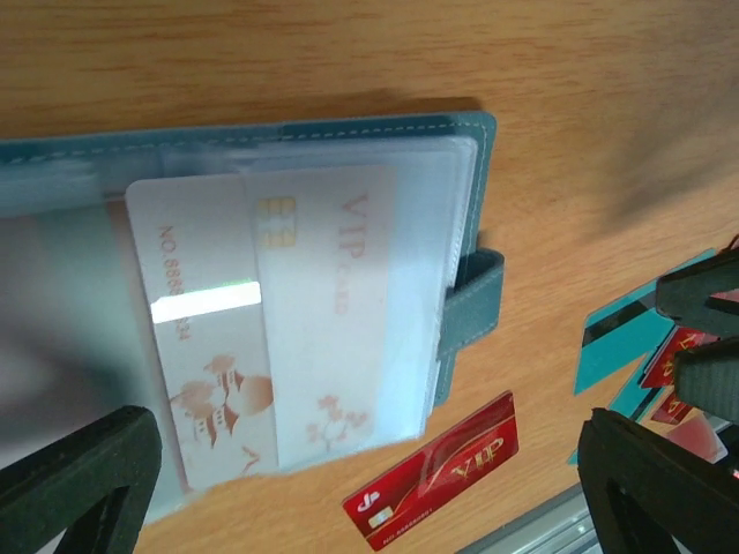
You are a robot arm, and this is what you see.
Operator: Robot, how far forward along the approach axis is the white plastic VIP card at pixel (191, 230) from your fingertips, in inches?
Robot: Estimated 0.5 in.
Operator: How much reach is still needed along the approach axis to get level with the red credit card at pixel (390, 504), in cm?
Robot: 6.1 cm.
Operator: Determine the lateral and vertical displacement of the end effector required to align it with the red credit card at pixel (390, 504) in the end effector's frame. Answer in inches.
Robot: Go 0.4 in right and 4.1 in down.
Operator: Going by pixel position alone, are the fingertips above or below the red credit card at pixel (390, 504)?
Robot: The fingertips appear above the red credit card at pixel (390, 504) in the camera image.
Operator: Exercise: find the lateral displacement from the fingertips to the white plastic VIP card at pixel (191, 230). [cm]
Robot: Probably 3.5 cm left.
